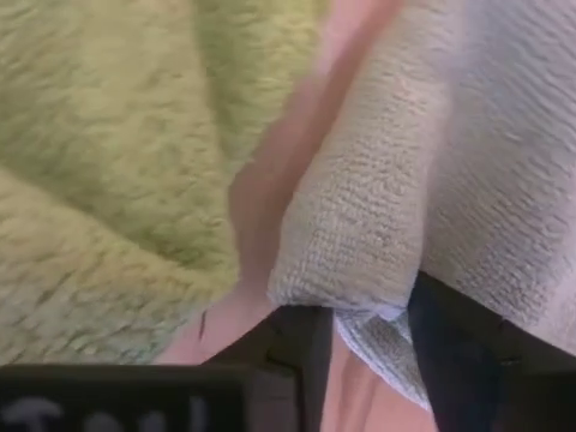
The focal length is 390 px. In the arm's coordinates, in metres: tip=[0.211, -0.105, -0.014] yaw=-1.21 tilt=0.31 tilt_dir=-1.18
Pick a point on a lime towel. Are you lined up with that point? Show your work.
Lime towel: pixel (79, 156)
Spot straight below the gripper: (371, 284)
Gap right in the picture ≈ -0.065 m
Gap up in the picture ≈ 0.040 m
Picture right, in the arm's axes = (cos(yaw), sin(yaw)) = (cos(-1.21), sin(-1.21)) = (0.353, -0.936)
Picture up, in the arm's axes = (-sin(yaw), cos(yaw)) = (0.936, 0.353)
Move = gap right × picture right + gap up × picture up = -0.065 × (0.353, -0.936) + 0.040 × (0.936, 0.353) = (0.014, 0.075) m
Target = tip + move = (0.211, -0.105) + (0.014, 0.075) = (0.225, -0.030) m
Distance to move = √(0.014² + 0.075²) = 0.076 m
Lined up (within 0.02 m)? 0.076 ≥ 0.02, so no
